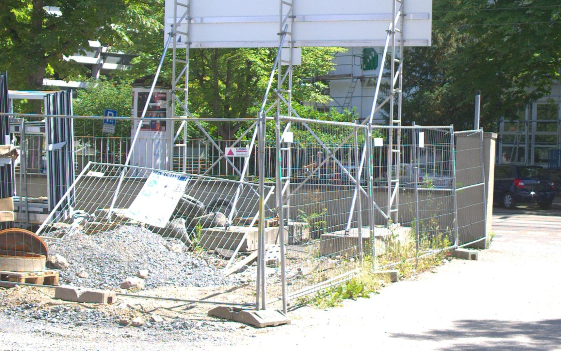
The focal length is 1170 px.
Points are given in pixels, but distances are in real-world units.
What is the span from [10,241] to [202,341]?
3929 mm

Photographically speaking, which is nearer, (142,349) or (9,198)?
(142,349)

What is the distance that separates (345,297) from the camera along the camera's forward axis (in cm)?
1268

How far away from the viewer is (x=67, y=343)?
10098 mm

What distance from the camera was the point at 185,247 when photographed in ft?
52.7

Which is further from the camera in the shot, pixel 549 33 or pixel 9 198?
pixel 549 33

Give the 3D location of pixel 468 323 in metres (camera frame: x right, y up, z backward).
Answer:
(1.86, -1.45, -11.52)

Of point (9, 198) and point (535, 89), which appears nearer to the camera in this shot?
point (9, 198)

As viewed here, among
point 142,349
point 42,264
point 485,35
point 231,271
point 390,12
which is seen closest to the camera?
point 142,349

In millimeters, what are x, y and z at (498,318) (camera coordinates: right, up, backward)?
(2216, -1441, -11828)

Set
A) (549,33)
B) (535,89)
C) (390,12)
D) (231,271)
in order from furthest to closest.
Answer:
(535,89) → (549,33) → (390,12) → (231,271)

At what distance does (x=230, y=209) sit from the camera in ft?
69.9

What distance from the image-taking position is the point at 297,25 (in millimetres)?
20482

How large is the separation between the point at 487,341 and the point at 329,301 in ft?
8.49

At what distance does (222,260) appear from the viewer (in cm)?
1744

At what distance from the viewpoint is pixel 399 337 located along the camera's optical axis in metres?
10.6

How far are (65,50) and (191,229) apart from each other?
10.3m

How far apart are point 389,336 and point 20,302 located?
3.76m

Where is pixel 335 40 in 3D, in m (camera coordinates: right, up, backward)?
(0.96, 2.33, -20.23)

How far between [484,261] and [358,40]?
15.4 feet

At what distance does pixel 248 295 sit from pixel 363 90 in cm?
4547

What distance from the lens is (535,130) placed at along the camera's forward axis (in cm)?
5221

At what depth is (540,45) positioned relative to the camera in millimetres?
36394
